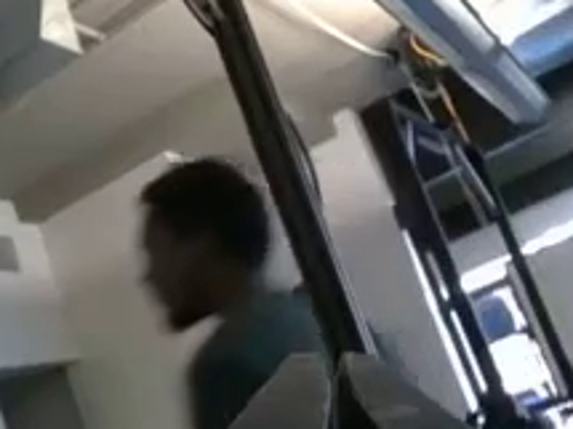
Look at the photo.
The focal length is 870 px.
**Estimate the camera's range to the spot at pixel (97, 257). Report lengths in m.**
about 3.61 m

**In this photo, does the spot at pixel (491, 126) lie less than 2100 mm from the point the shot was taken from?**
no

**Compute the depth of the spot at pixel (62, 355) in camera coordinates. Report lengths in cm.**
about 355 cm

